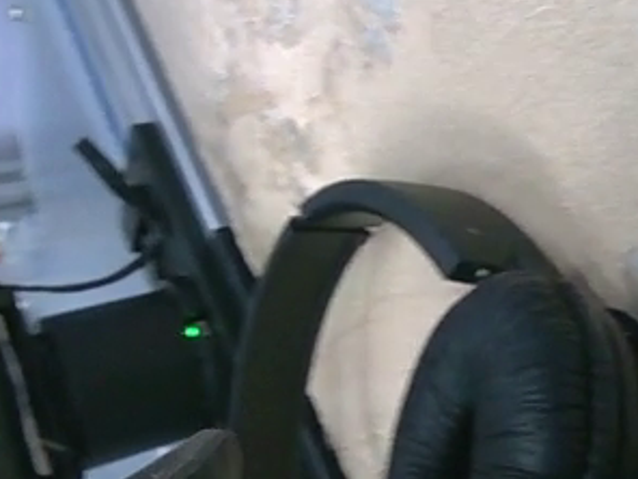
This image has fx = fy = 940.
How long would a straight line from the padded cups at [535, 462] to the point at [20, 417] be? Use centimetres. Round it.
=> 24 centimetres.
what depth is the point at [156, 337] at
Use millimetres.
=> 375 millimetres.
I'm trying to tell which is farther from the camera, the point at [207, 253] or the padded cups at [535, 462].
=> The point at [207, 253].
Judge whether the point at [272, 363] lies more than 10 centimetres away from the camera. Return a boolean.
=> True
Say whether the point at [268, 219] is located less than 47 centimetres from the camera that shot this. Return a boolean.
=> True
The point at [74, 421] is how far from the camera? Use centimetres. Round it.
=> 36 centimetres.
